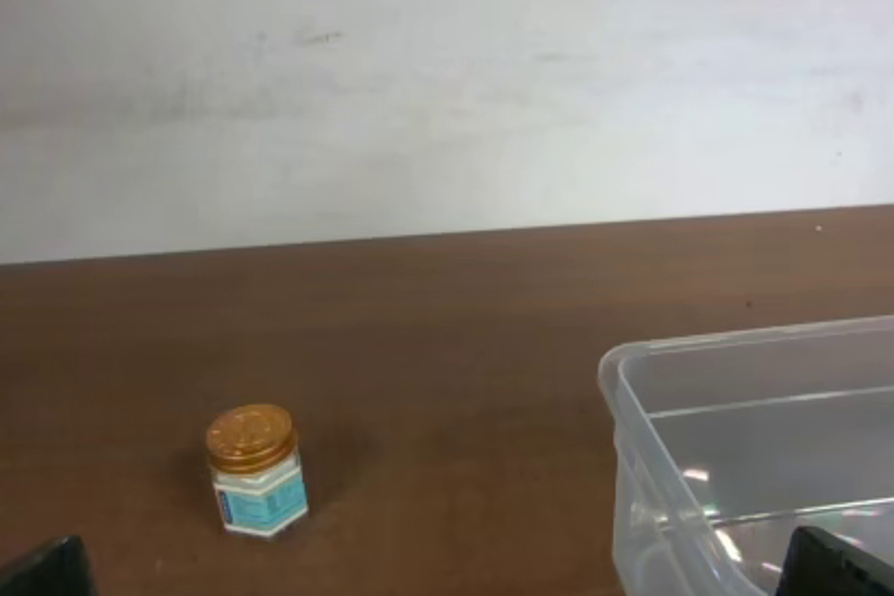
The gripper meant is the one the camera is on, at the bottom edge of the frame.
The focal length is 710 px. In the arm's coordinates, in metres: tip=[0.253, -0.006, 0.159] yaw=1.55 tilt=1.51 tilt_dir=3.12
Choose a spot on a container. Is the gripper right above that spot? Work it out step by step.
Container: at (251, 438)
Spot straight below the gripper: below the image
Offset right in the image ≈ -0.088 m
Offset up in the image ≈ 0.176 m
Image right, in the arm's axes = (cos(yaw), sin(yaw)) = (cos(1.55), sin(1.55)) = (0.021, 1.000)
Image up, in the arm's axes = (-sin(yaw), cos(yaw)) = (-1.000, 0.021)
Move = offset right × image right + offset up × image up = -0.088 × (0.021, 1.000) + 0.176 × (-1.000, 0.021) = (-0.178, -0.084) m
Goal = tip + move = (0.253, -0.006) + (-0.178, -0.084) = (0.075, -0.090) m
Distance to move = √((-0.178)² + (-0.084)²) = 0.197 m
Lined up (within 0.02 m)? 0.197 ≥ 0.02, so no
